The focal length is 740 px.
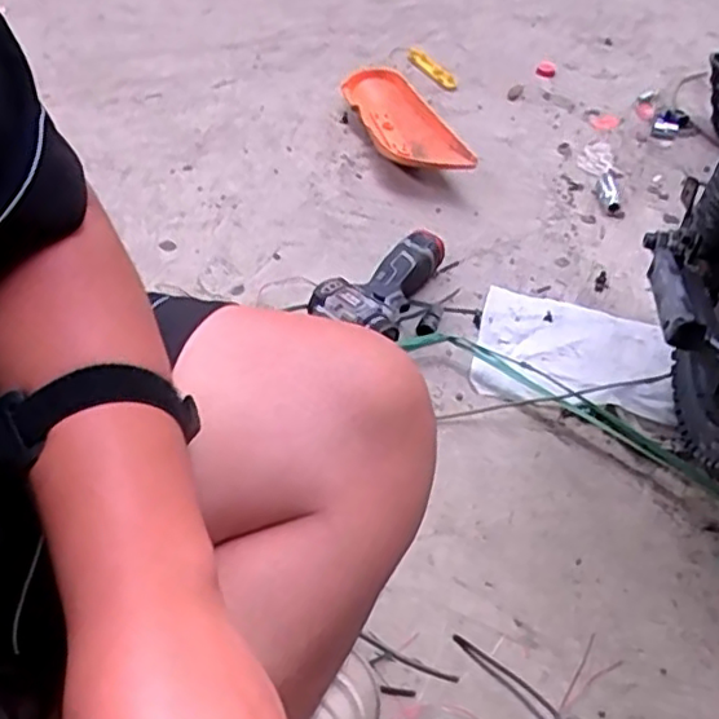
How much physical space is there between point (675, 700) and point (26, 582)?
0.498m

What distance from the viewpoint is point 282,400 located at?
0.388 metres

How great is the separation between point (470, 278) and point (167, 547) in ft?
2.182

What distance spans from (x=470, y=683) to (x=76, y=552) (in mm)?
399

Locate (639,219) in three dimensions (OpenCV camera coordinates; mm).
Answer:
(378, -189, 993)

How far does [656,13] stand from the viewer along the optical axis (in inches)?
49.50

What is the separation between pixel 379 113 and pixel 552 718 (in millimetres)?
831

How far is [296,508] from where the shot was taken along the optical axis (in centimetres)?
38.3

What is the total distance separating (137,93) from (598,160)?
73.4cm

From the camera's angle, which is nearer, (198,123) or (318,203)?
(318,203)

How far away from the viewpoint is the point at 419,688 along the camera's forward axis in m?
0.577

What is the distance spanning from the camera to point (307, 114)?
111.9 centimetres

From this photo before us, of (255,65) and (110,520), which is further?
(255,65)

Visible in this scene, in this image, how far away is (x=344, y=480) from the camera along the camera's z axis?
1.265ft

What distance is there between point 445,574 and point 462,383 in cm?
22.2

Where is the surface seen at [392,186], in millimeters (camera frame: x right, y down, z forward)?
(46, -240, 1020)

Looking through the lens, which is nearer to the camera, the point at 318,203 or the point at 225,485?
the point at 225,485

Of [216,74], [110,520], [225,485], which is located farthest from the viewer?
[216,74]

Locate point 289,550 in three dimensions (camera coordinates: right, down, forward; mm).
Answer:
(-37, 99, 382)

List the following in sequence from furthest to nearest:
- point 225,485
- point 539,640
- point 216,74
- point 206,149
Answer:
point 216,74
point 206,149
point 539,640
point 225,485

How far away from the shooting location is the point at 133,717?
236 millimetres

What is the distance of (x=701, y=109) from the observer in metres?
1.115

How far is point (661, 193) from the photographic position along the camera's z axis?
102.4 centimetres
